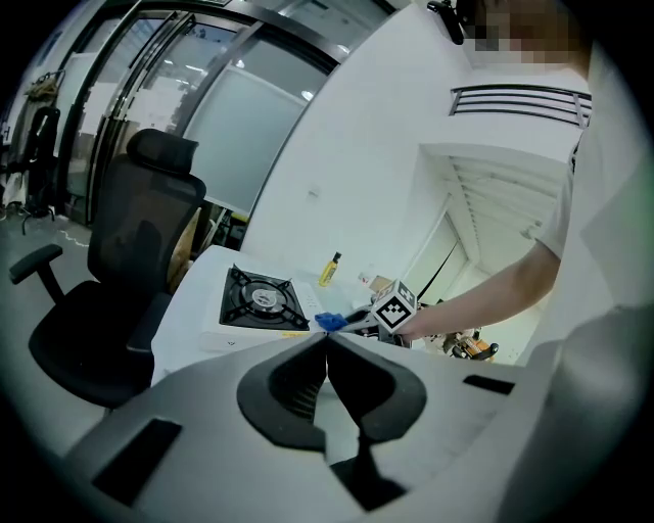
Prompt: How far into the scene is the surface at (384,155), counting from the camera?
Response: 4.3 feet.

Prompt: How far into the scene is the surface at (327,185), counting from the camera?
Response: 4.1 feet.

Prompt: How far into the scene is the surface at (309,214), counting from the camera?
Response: 4.3 feet.

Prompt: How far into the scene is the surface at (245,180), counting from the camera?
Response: 4.1 feet.

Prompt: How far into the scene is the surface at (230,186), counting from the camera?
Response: 4.0 feet.

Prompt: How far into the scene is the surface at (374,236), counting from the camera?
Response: 5.6 feet.

